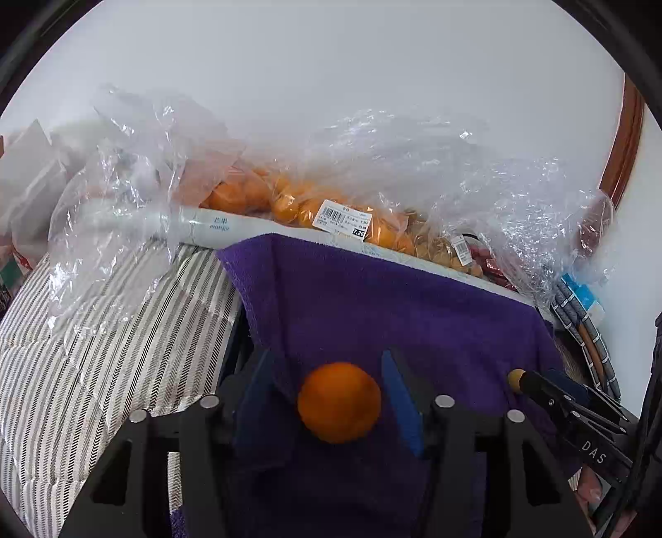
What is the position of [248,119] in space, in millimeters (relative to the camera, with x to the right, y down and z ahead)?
(-100, -214, 263)

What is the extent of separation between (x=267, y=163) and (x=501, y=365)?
1.144ft

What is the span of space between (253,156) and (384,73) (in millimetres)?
206

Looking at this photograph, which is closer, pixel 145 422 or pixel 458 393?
pixel 145 422

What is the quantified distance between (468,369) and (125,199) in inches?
12.22

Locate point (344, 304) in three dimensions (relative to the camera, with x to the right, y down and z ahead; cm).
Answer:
(1.4, 1.4, 19.9)

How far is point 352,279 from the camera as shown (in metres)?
0.20

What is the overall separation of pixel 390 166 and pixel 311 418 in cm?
29.5

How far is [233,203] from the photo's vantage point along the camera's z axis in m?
0.24

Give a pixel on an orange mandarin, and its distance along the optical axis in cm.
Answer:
(339,401), 10.6 cm

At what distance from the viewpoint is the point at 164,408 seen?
0.11 m

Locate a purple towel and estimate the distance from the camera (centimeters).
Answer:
[372,306], 20.6 centimeters

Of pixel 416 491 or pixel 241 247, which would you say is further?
pixel 241 247

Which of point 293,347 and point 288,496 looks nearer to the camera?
point 288,496

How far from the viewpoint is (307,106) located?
0.26m

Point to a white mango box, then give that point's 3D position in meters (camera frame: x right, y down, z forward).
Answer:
(215, 225), at (-0.093, -0.051, 0.195)

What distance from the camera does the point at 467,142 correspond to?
28.1 cm

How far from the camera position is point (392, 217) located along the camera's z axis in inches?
10.96

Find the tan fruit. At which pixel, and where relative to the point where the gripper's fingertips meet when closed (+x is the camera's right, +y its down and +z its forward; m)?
(515, 378), offset (0.170, 0.048, 0.042)

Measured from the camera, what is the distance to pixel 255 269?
15.9cm

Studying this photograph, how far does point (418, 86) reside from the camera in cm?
24.3
